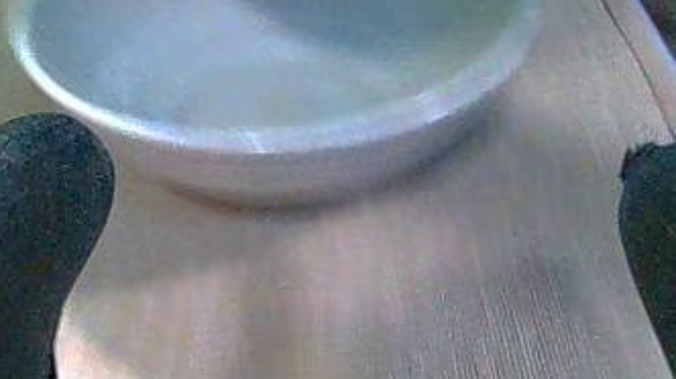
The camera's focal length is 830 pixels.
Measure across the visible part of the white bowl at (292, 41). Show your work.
Real span ≈ 15.4 cm
Edges: (13, 41), (532, 41)
Apparent span = 532 - 13 = 519 px
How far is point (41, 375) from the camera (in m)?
0.08
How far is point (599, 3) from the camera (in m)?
0.34
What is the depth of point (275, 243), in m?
0.25
